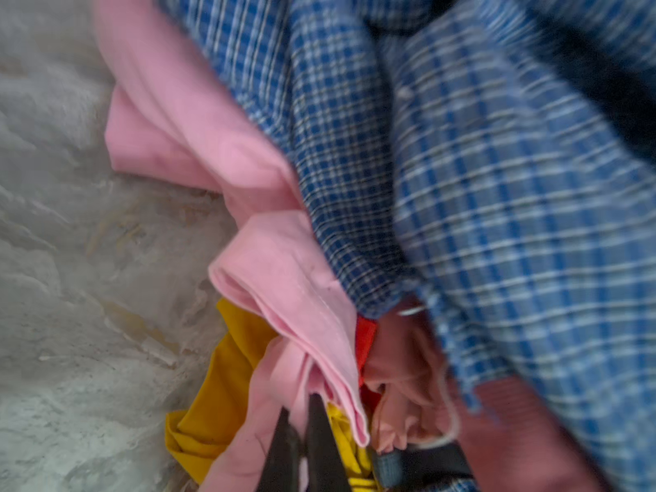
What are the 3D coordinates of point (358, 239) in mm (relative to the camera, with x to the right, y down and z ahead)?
(13, -2, 122)

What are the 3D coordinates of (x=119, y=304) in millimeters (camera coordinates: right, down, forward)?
(-109, 28, 133)

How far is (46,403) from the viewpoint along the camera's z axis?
111mm

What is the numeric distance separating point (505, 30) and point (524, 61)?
0.50 inches

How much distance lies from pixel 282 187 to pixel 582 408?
0.120 metres

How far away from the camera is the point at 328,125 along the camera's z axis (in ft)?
0.373

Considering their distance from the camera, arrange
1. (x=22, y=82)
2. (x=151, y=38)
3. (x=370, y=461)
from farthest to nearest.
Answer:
(x=370, y=461) > (x=22, y=82) > (x=151, y=38)

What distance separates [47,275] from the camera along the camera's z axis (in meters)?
0.119

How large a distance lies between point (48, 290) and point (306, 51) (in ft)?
0.501

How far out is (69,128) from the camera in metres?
0.135

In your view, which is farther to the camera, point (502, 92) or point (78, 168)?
point (78, 168)

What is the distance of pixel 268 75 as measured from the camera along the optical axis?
0.105 meters

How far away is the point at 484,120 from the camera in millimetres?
74

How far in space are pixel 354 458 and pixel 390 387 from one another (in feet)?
0.202

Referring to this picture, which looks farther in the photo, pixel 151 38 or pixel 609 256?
pixel 151 38

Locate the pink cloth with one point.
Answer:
[278, 273]

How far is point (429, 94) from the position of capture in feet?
0.265

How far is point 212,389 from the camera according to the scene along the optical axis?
0.450 ft
